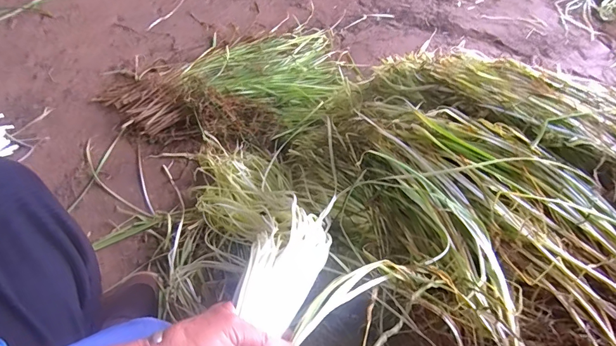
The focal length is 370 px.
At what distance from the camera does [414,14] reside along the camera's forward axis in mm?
1140

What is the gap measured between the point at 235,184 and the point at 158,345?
47.2cm

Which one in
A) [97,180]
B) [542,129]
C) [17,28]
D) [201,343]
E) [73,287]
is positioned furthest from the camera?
[17,28]

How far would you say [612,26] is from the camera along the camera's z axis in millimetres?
1191

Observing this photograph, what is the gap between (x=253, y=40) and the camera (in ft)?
3.27

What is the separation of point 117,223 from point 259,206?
290 mm

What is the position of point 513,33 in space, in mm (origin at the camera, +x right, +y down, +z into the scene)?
(628, -425, 1141)

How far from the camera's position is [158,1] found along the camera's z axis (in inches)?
42.54

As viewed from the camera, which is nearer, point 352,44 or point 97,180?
point 97,180

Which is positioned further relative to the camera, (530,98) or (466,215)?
(530,98)

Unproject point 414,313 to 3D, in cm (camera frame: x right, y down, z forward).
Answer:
(13.7, 18.1, 48.3)

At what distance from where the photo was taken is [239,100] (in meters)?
0.86

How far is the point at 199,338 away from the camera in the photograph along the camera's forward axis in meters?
0.30

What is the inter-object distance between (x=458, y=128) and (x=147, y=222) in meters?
0.59

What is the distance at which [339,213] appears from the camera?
23.63 inches

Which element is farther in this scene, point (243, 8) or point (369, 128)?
point (243, 8)

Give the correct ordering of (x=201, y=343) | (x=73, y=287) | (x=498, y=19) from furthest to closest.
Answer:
(x=498, y=19), (x=73, y=287), (x=201, y=343)

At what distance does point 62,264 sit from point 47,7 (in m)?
0.98

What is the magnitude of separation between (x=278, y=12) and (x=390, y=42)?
33.5 centimetres

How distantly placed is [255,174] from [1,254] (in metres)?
0.51

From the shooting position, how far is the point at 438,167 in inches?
21.57

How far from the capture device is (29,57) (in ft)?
2.94

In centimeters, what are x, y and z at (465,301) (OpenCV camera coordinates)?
(18.7, 15.3, 44.4)
